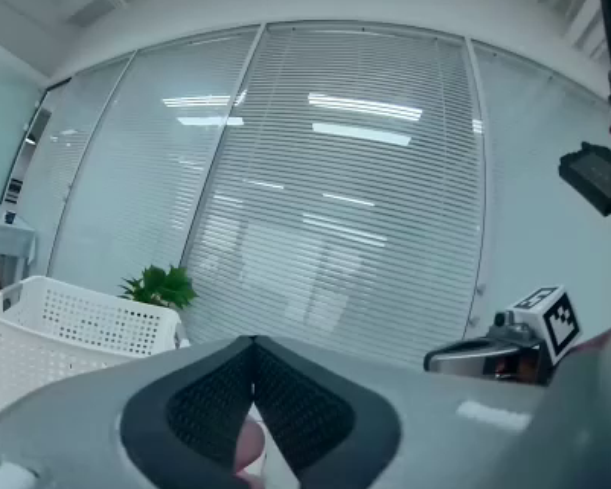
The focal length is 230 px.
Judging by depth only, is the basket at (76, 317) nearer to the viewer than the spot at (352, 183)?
Yes
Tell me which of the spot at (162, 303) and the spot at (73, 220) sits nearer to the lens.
The spot at (162, 303)
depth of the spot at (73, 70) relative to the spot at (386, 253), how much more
296 mm
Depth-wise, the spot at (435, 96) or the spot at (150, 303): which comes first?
The spot at (150, 303)
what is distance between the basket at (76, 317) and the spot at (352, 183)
935 mm
